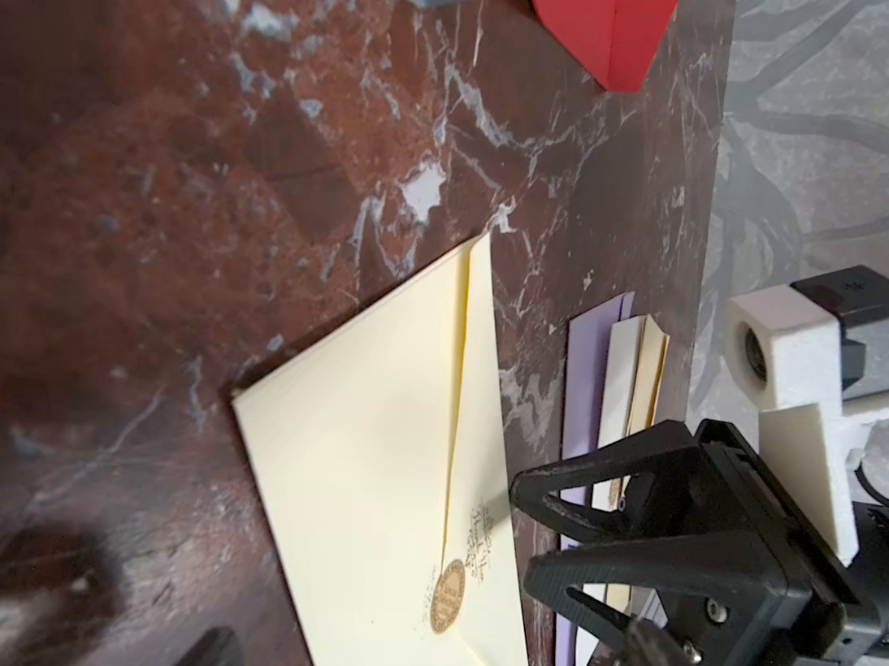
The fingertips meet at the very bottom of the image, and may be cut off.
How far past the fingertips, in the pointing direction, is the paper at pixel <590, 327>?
Approximately 21.3 centimetres
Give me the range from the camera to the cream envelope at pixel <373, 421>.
Approximately 15.3 centimetres
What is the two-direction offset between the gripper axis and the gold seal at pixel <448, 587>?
Right: 0.6 centimetres, then down: 7.8 centimetres
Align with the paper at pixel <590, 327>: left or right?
Right
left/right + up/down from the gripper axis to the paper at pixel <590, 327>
Right: 8.8 centimetres, then down: 4.2 centimetres
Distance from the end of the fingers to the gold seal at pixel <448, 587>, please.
Approximately 11.2 centimetres
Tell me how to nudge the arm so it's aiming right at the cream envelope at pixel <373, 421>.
Left: 1.6 centimetres, then up: 0.1 centimetres
